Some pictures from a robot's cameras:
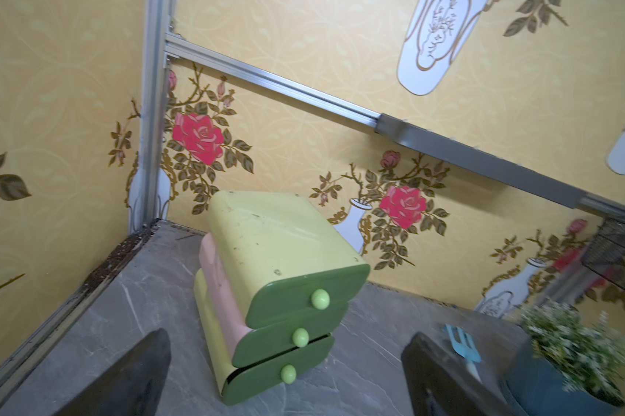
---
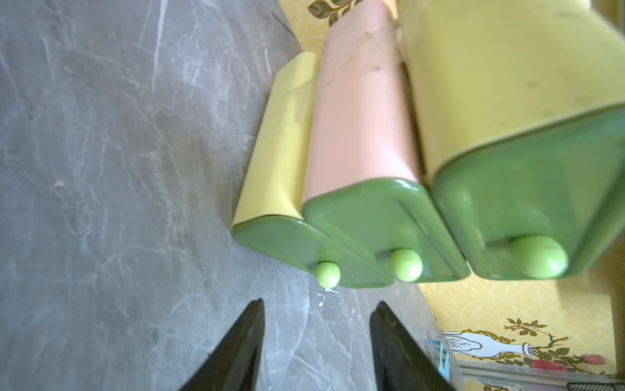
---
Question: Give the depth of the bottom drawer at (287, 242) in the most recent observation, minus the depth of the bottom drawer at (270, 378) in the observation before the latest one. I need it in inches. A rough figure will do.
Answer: -8

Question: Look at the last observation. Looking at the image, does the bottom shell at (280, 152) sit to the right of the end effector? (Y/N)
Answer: N

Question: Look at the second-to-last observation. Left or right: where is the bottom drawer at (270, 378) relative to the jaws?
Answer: left

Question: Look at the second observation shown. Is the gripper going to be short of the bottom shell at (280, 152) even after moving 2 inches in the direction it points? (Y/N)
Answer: Y

